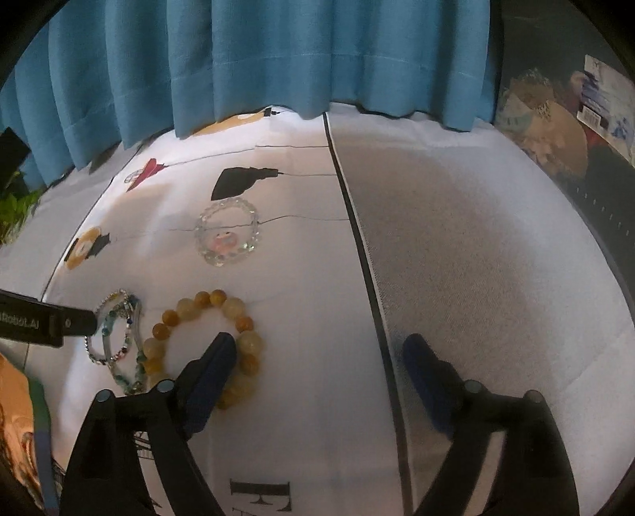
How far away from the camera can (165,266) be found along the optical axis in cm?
15.1

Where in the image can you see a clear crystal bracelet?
(227, 232)

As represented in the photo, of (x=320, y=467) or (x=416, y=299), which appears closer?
(x=320, y=467)

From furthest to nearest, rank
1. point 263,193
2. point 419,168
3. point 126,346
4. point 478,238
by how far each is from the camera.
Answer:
1. point 419,168
2. point 263,193
3. point 478,238
4. point 126,346

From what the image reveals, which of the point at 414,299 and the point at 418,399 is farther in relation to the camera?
the point at 414,299

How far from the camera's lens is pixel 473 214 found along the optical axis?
0.608ft

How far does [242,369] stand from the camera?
11.0 centimetres

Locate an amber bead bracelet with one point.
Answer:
(206, 345)

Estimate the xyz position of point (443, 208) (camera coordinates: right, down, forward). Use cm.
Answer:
(10.9, -5.1, 18.8)

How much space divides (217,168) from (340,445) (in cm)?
26.4

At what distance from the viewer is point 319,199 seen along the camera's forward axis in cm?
19.5

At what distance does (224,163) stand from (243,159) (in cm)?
2.2

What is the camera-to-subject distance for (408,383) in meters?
0.108

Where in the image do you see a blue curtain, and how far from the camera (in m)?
(278, 60), 0.247 m

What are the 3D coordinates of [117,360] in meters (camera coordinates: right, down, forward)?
(-0.125, 0.058, 0.106)

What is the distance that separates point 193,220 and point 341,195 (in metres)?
0.126

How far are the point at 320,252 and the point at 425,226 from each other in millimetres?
86

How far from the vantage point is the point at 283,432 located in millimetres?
93

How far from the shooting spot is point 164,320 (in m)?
0.119

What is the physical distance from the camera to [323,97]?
0.272 meters
